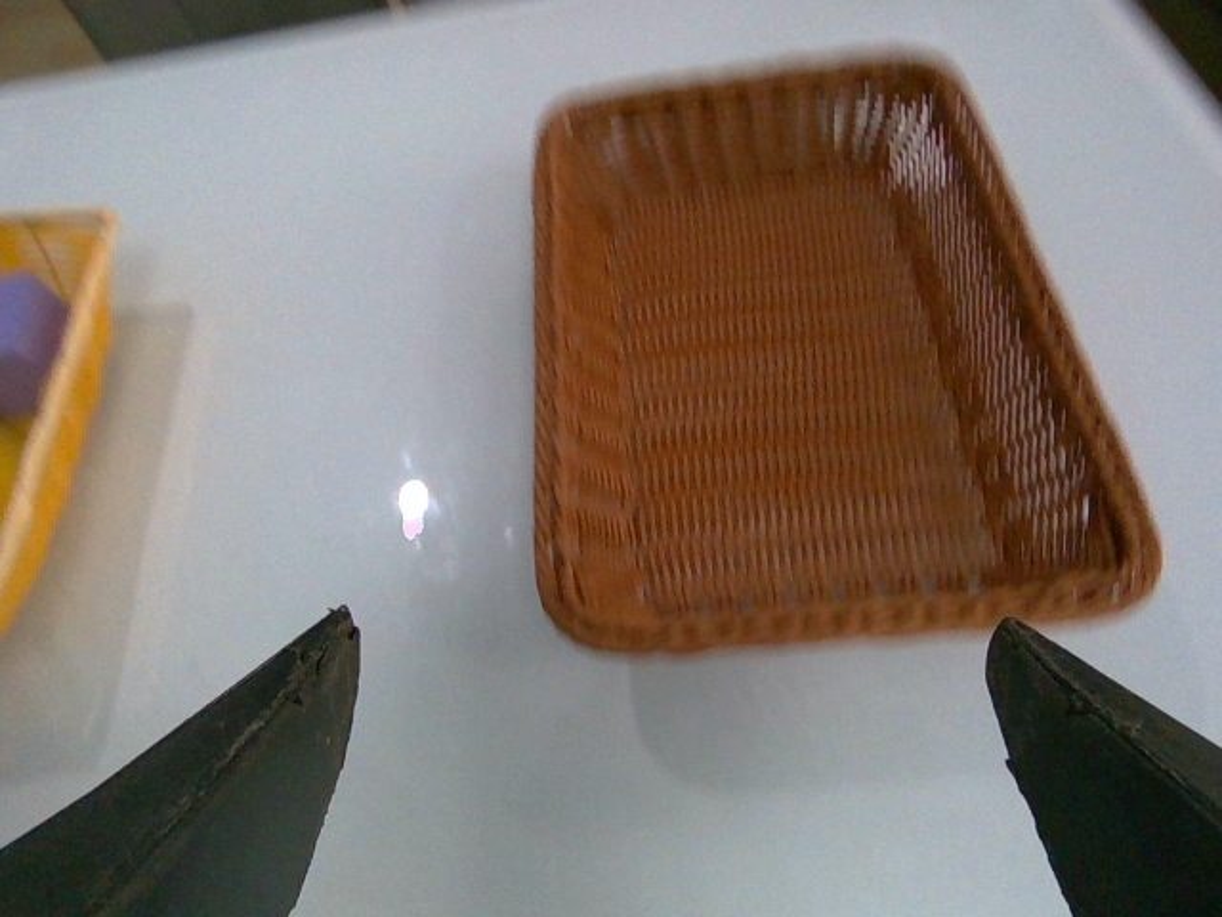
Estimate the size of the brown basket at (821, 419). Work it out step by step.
True span ≈ 24.3 cm
Edges: (538, 377), (1070, 332)
Span in the image = sqrt((1070 - 538)^2 + (377 - 332)^2) = 534 px
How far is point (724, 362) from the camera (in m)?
0.42
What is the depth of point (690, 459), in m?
0.39
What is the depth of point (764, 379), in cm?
41.4
